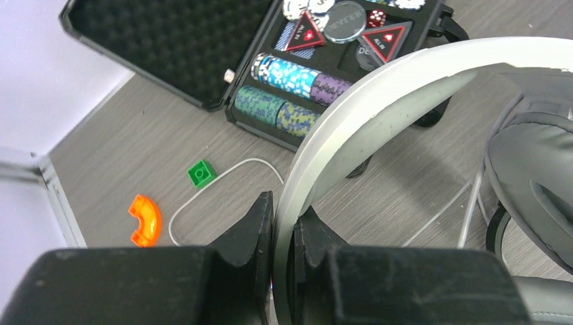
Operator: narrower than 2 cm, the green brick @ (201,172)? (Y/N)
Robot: N
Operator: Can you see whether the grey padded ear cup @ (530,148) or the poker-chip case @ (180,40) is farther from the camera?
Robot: Seen from the camera, of the grey padded ear cup @ (530,148) and the poker-chip case @ (180,40) the further one is the poker-chip case.
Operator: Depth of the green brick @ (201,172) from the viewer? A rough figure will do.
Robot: The range from the camera to the green brick @ (201,172) is 0.45 m.
